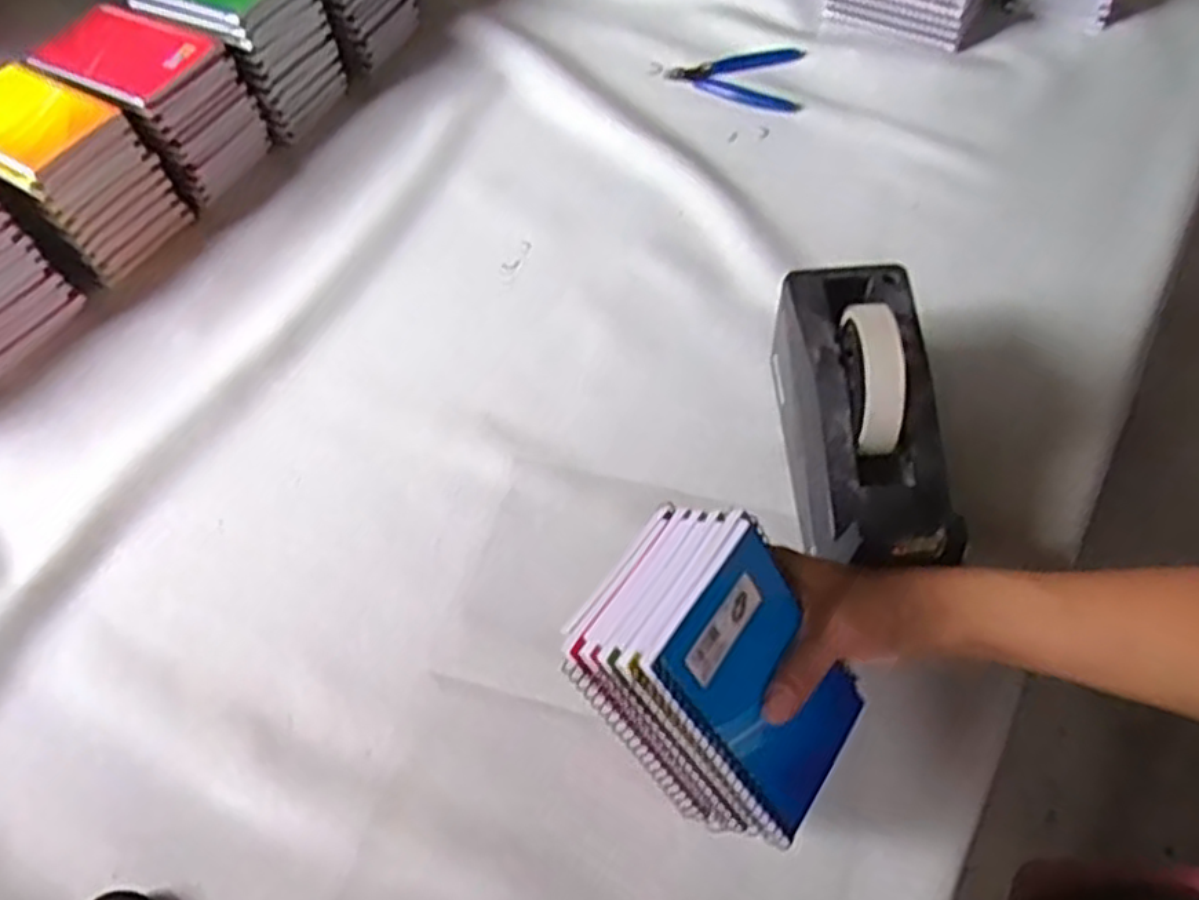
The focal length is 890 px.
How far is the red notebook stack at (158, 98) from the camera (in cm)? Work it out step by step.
Edges: (82, 16), (255, 167)
Actual span ≈ 19.4 cm
Span in pixels = √((255 − 82)² + (167 − 16)²) = 230 px
Depth = focal length × actual span / span in pixels = 890 × 19.4 / 230 = 75.1 cm
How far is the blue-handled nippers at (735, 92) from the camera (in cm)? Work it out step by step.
Edges: (662, 74), (805, 51)
Actual span ≈ 13.2 cm
Span in pixels = √((805 − 662)² + (74 − 51)²) = 145 px
Depth = focal length × actual span / span in pixels = 890 × 13.2 / 145 = 81.0 cm
